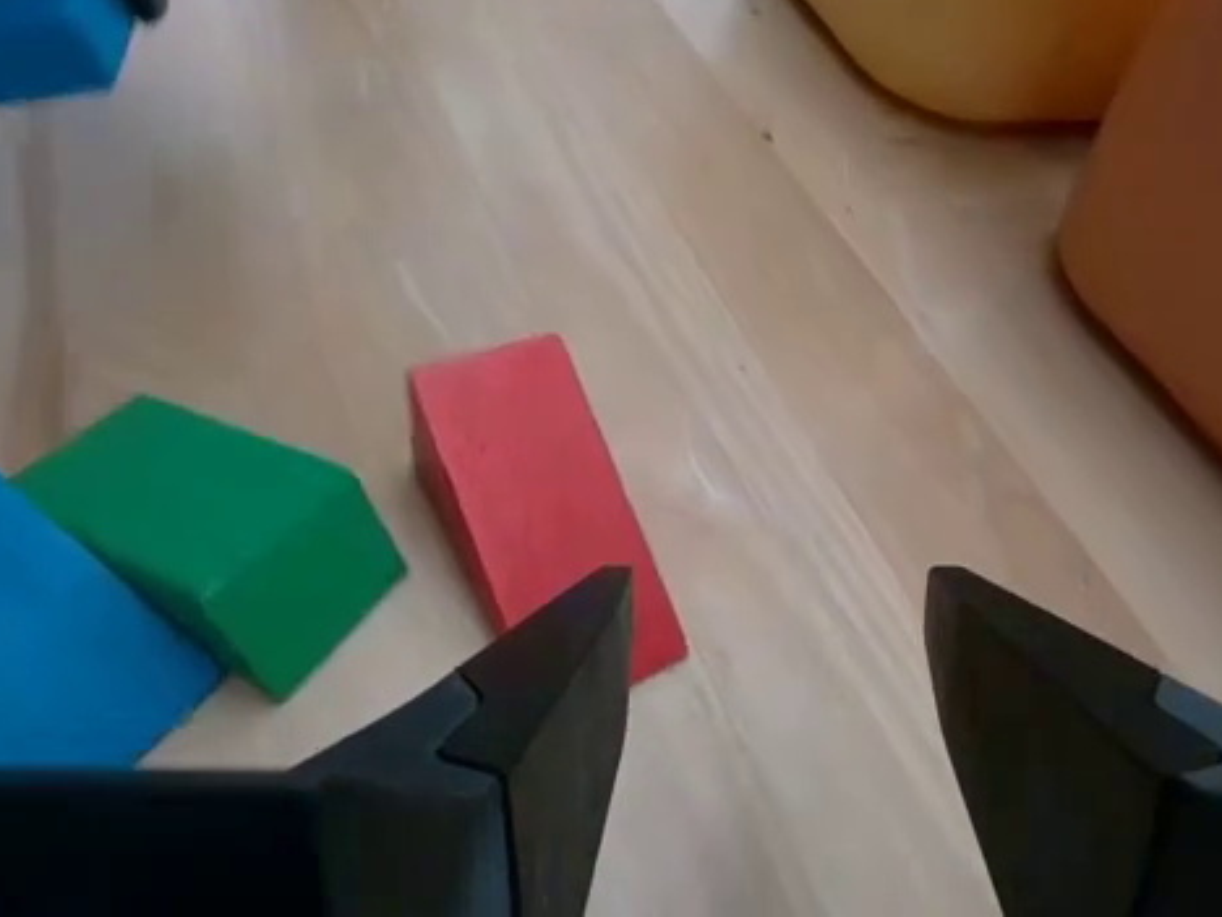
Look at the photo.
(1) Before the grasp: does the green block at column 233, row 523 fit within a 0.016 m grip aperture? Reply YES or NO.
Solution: NO.
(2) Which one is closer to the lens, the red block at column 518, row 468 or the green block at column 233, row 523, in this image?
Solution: The green block.
